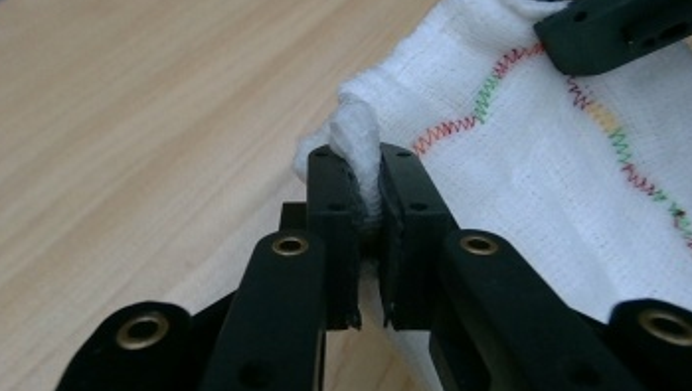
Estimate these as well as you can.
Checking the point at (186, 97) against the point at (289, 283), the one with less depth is the point at (289, 283).
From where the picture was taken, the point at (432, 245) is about 0.081 metres away.
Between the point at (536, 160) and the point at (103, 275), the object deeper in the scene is the point at (103, 275).
